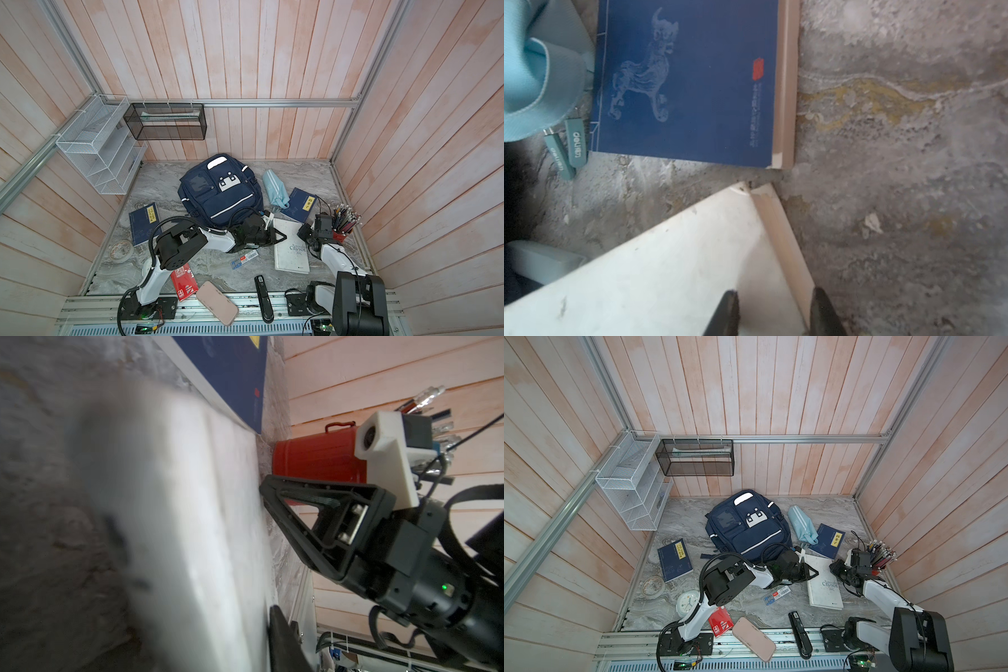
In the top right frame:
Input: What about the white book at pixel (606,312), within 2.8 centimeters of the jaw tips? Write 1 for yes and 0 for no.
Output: 0
